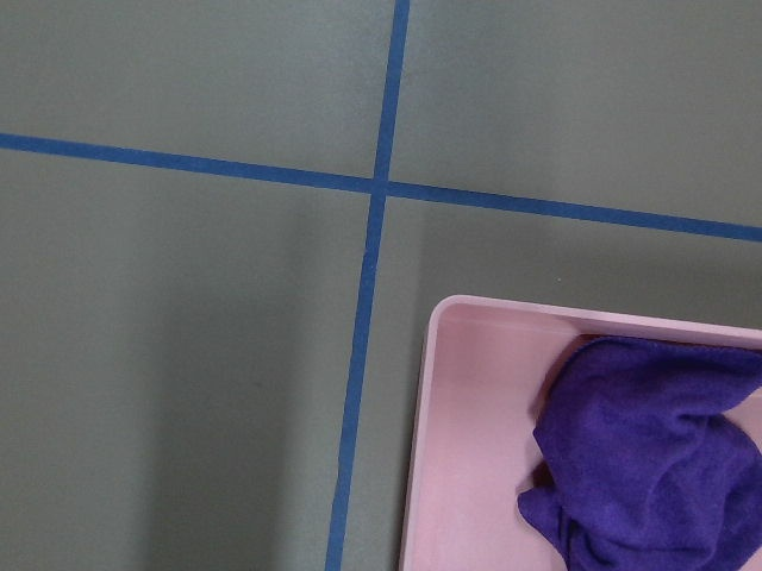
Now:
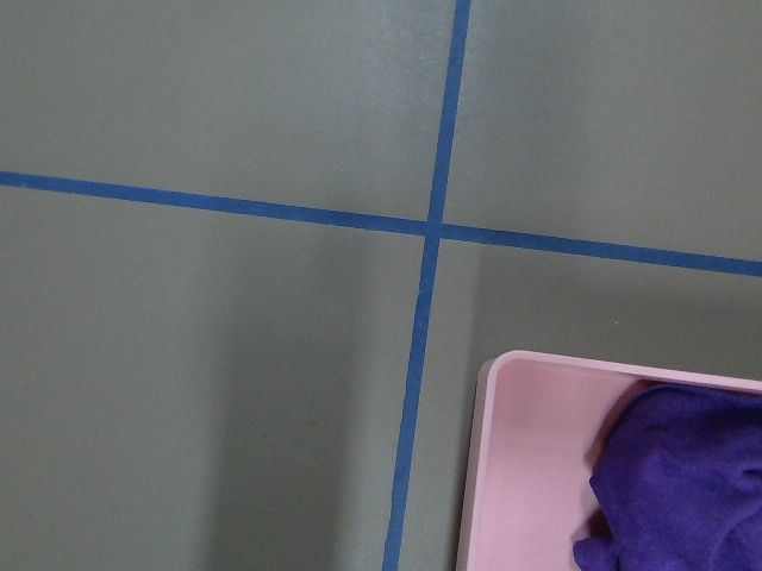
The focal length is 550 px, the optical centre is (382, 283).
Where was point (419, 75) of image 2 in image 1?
[364, 30]
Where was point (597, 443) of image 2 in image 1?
[540, 396]
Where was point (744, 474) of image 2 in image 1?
[679, 418]
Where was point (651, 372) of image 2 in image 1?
[593, 315]
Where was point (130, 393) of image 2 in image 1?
[63, 357]
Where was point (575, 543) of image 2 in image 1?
[520, 494]
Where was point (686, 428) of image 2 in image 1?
[624, 378]
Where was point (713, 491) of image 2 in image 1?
[650, 436]
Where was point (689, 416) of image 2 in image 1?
[628, 367]
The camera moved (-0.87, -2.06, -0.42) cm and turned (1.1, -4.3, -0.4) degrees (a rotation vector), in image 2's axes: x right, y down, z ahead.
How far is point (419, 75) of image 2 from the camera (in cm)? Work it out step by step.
In image 1: (364, 30)
Lens distortion: small
Corrected for the turn = (364, 30) rotated by (-1.1, 4.3, 0.4) degrees = (407, 43)
Parallax in y = 43 − 75 = -32 px
Pixels from centre = 43 − 283 = -240 px
Depth = (focal length × move down − pixels from centre × move ahead) / parallax = (550 × (-2.06) − (-240) × (-0.42)) / (-32) = (-1133 − 100.8) / (-32) = -1233.8 / (-32) = 38.6 cm
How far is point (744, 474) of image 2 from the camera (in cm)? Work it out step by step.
In image 1: (679, 418)
Lens distortion: small
Corrected for the turn = (679, 418) rotated by (-1.1, 4.3, 0.4) degrees = (735, 438)
Parallax in y = 438 − 474 = -36 px
Pixels from centre = 438 − 283 = 155 px
Depth = (focal length × move down − pixels from centre × move ahead) / parallax = (550 × (-2.06) − 155 × (-0.42)) / (-36) = (-1133 − (-65.1)) / (-36) = -1067.9 / (-36) = 29.7 cm
